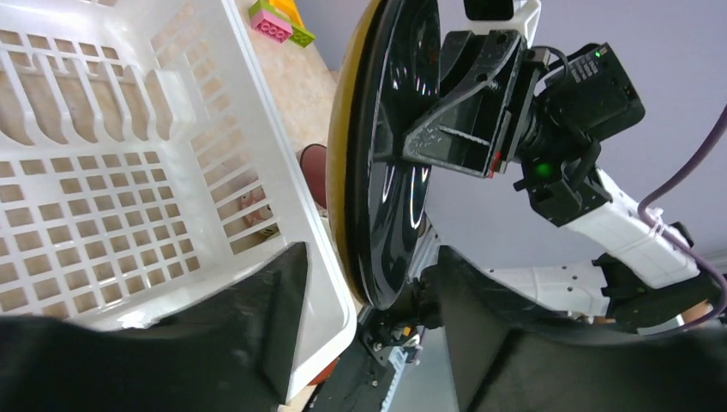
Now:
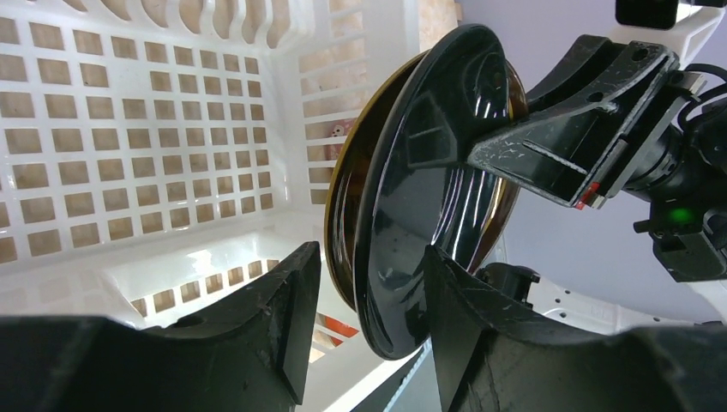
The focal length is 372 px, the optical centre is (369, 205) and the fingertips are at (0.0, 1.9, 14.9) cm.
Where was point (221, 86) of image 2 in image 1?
[127, 178]
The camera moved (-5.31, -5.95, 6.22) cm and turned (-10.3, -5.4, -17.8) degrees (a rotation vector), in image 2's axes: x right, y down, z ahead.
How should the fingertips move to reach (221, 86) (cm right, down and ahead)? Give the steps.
Same point in image 1: (127, 178)
Lens distortion: small
Without the rotation = (127, 178) rotated by (10.3, 5.4, 17.8) degrees = (193, 46)
Parallax in y = 46 - 86 = -40 px
Pixels from centre = 46 - 205 = -159 px
Depth = (focal length · move down - pixels from centre · move ahead) / parallax = (372 · (-5.95) - (-159) · 6.22) / (-40) = (-2213.4 - (-988.98)) / (-40) = -1224.42 / (-40) = 30.6 cm
Right of the camera ≈ -12.2 cm
Down from the camera ≈ -9.9 cm
Offset = (right, down, depth) - fingertips = (-12.2, -9.9, 30.6) - (0.0, 1.9, 14.9) = (-12.2, -11.8, 15.7) cm
Between the fingers? no
